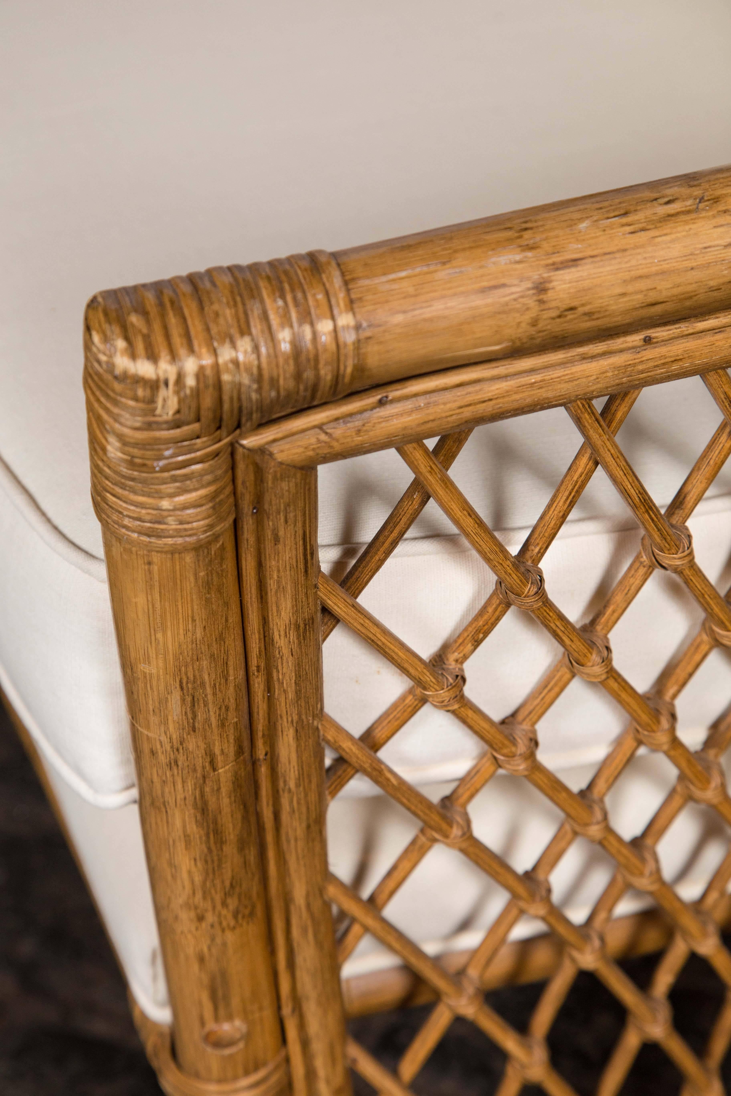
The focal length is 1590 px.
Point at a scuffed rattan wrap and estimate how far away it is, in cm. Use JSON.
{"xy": [203, 385], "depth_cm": 42.0}
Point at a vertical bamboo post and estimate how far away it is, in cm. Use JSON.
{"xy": [183, 678], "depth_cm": 49.2}
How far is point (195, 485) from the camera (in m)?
0.446
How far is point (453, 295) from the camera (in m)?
0.431
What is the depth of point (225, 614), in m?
0.489
